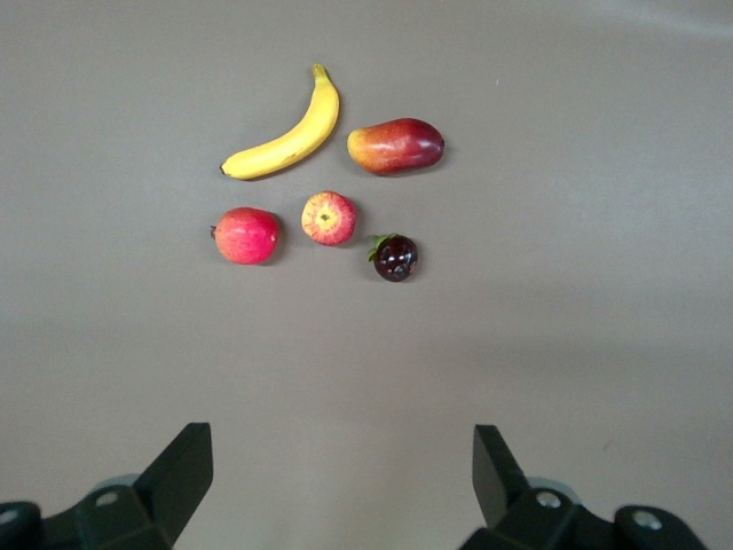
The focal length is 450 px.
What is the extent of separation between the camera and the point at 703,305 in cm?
59.8

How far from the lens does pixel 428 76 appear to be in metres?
0.585

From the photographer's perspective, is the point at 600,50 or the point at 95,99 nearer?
the point at 600,50

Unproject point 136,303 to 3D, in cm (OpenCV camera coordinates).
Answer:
(-34.1, 3.4, 64.5)

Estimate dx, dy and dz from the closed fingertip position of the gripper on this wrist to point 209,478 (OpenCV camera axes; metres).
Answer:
(-0.046, 0.007, -0.009)

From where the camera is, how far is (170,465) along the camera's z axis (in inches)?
4.80

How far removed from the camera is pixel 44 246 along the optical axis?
25.28 inches

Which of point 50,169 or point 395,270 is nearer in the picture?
point 395,270

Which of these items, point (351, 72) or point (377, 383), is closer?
point (351, 72)

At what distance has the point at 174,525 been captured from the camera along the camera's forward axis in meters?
0.123

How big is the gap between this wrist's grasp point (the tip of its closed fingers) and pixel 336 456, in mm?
533

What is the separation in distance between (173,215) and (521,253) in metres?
0.489

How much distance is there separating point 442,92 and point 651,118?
0.274 meters

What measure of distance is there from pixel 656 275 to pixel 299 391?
52.2 centimetres

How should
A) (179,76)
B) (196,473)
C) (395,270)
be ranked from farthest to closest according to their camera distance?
(179,76), (395,270), (196,473)

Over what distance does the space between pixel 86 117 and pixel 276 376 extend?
45.3cm

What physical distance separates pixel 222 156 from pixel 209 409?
0.369 meters

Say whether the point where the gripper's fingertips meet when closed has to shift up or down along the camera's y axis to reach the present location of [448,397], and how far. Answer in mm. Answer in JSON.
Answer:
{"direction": "down", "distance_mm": 105}

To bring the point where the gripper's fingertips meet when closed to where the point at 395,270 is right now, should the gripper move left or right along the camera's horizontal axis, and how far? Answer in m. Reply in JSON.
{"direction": "right", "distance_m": 0.043}

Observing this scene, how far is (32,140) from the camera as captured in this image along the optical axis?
0.624 metres

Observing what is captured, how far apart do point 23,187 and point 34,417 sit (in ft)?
1.141

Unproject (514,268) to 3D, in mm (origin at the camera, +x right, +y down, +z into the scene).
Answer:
(198, -15, 608)

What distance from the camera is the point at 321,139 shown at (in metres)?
0.580

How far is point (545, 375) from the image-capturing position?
62.2cm

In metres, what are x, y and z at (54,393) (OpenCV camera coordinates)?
(-0.481, 0.173, 0.670)

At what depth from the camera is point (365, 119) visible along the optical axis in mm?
597

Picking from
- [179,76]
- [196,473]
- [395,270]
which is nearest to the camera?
[196,473]
